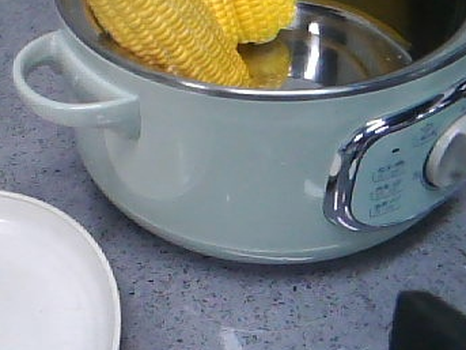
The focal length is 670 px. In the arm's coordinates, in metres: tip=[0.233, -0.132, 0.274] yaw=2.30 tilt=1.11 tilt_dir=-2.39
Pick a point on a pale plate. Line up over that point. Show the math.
Pale plate: pixel (29, 281)
Where the gripper would land: below the picture
Offset right in the picture: about -0.089 m
Offset up in the picture: about 0.149 m
Picture right, in the arm's axes = (cos(yaw), sin(yaw)) = (cos(2.30), sin(2.30)) = (-0.666, 0.746)
Picture up, in the arm's axes = (-sin(yaw), cos(yaw)) = (-0.746, -0.666)
Move = offset right * picture right + offset up * picture up = -0.089 * (-0.666, 0.746) + 0.149 * (-0.746, -0.666) = (-0.052, -0.166) m
New position = tip + move = (0.233, -0.132) + (-0.052, -0.166) = (0.181, -0.298) m
Distance to move = sqrt((-0.052)^2 + (-0.166)^2) = 0.174 m
Already lined up (within 0.02 m)? 0.174 >= 0.02, so no
